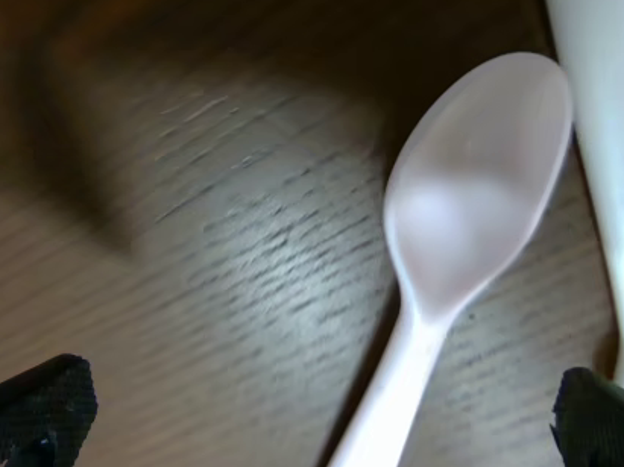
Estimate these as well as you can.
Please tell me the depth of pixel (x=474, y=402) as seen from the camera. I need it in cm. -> 13.5 centimetres
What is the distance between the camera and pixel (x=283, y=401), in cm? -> 13.6 centimetres
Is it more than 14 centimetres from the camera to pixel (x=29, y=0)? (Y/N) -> N
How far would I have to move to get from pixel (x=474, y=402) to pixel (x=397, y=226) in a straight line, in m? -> 0.061 metres
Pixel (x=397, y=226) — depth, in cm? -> 10.8 centimetres
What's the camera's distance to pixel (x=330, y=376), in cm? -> 13.2 centimetres
